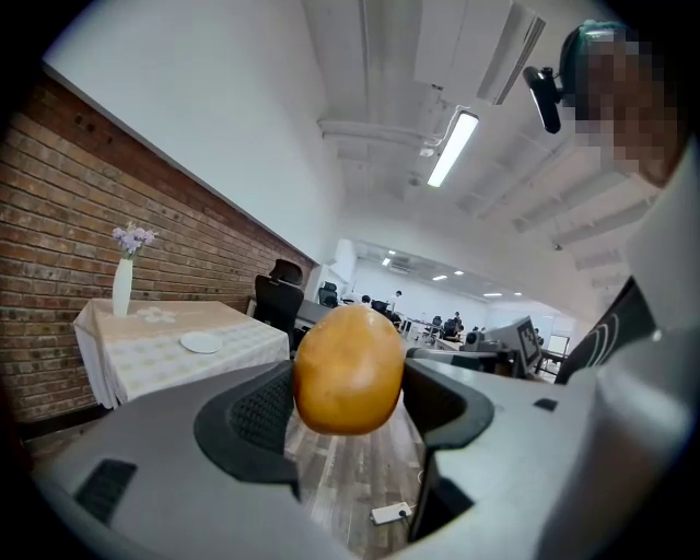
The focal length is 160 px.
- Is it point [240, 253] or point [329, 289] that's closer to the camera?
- Point [240, 253]
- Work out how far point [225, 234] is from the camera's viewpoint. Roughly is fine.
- ~4 feet
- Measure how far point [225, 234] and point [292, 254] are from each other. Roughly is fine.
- ~4 feet
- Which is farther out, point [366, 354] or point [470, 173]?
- Point [470, 173]
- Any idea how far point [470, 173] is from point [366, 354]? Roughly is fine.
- ~11 feet
